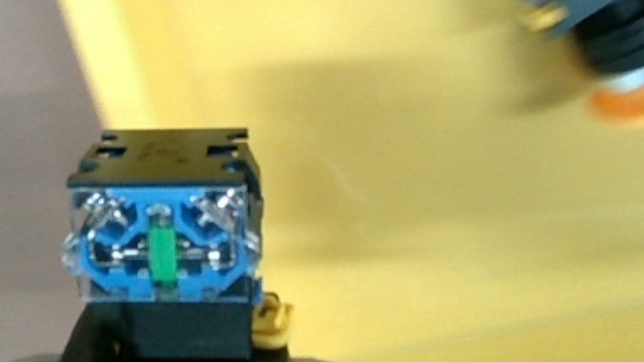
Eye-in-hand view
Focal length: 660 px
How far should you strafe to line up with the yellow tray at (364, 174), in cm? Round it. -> right: 6 centimetres
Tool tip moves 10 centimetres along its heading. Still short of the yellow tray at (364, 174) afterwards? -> no
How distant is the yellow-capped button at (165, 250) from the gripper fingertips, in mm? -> ~51 millimetres
